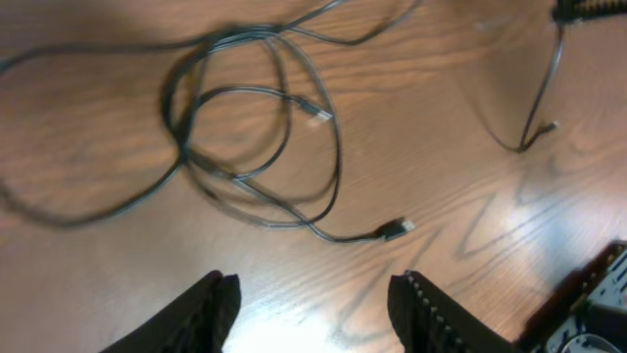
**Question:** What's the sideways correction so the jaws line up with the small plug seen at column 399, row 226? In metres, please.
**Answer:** 0.095 m right

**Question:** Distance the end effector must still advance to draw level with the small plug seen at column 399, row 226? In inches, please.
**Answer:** 9.1 in

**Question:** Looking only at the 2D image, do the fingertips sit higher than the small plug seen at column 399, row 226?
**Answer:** no

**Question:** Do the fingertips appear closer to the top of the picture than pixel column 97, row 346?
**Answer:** yes

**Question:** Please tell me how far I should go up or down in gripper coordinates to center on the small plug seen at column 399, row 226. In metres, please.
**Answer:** 0.140 m down

